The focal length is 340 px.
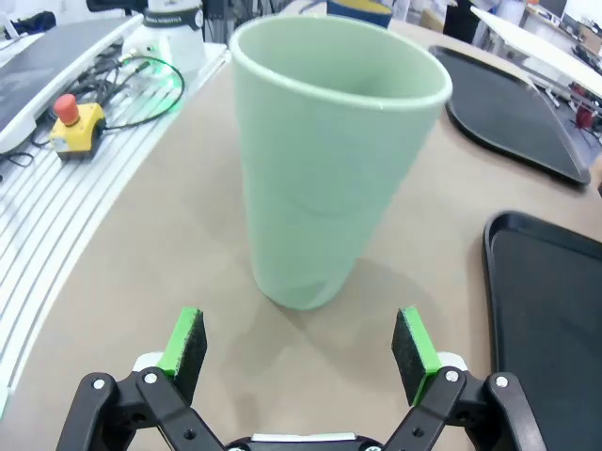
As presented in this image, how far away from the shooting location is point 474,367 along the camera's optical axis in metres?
0.21

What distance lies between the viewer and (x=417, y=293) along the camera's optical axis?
0.793 ft

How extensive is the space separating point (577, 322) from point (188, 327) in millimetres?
325

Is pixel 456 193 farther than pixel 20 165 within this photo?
No

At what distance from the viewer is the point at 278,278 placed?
0.636 feet

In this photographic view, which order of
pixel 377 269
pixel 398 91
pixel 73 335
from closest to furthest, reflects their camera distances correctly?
pixel 398 91
pixel 73 335
pixel 377 269

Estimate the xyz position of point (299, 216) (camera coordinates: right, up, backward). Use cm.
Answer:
(-0.1, 0.7, -14.1)

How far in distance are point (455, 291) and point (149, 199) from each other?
26.0cm

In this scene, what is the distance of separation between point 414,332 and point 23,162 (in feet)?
2.18

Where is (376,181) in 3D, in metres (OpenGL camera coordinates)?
(0.028, 0.019, -0.124)

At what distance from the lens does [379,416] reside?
0.18 metres

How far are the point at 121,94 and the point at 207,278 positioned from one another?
0.57 meters

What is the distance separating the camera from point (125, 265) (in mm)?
225

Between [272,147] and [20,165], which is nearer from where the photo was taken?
[272,147]

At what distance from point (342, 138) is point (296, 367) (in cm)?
14.9

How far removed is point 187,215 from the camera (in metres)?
0.26

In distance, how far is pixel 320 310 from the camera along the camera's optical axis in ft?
0.74

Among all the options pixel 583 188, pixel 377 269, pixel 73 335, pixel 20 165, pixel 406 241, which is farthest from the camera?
pixel 20 165

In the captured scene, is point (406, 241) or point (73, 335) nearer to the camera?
point (73, 335)

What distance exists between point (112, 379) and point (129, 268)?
15.8 centimetres

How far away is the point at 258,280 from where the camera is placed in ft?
0.73

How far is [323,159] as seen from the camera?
11.1 cm

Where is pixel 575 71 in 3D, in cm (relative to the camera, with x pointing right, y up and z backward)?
(112.2, 66.4, -94.6)
